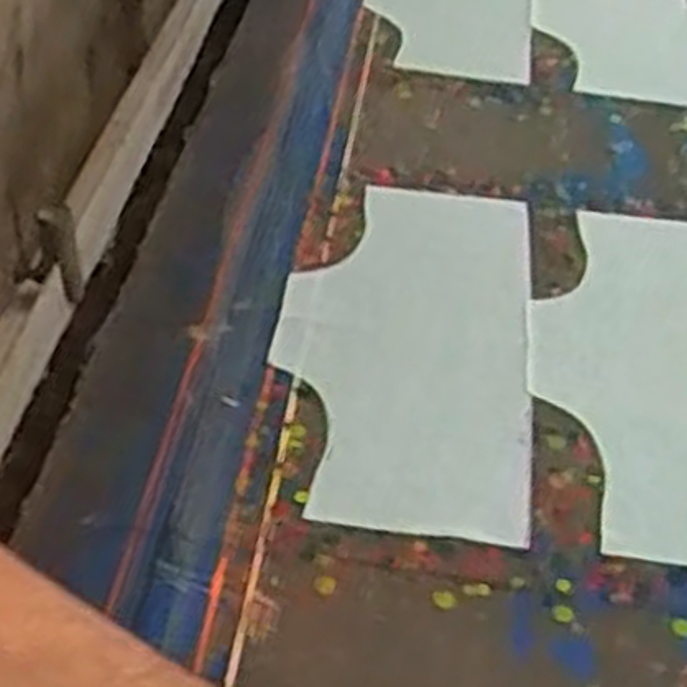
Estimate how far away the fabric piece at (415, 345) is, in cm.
70.6
